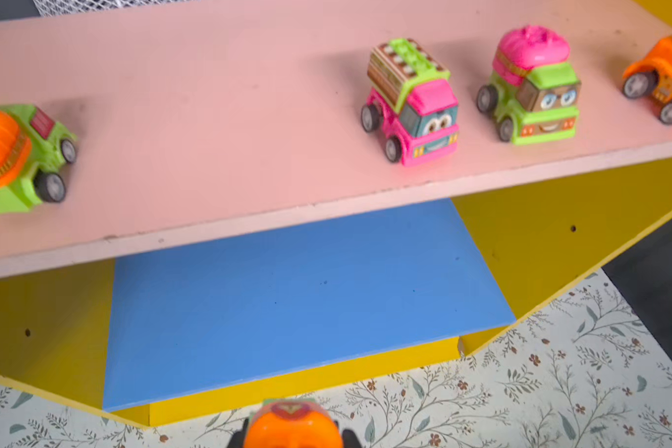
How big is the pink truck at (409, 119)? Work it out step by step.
Actual size ~ 5.6 cm
Edges: (409, 39), (409, 165)
Size in pixels = 165 - 39 = 126 px
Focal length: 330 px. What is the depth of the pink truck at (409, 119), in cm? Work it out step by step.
Distance from the camera = focal length * actual size / size in pixels = 330 * 5.6 / 126 = 14.7 cm
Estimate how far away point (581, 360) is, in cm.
51.9
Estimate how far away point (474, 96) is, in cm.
19.0
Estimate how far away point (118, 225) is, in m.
0.15
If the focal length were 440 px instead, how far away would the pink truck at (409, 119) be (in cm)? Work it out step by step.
Distance from the camera = focal length * actual size / size in pixels = 440 * 5.6 / 126 = 19.6 cm
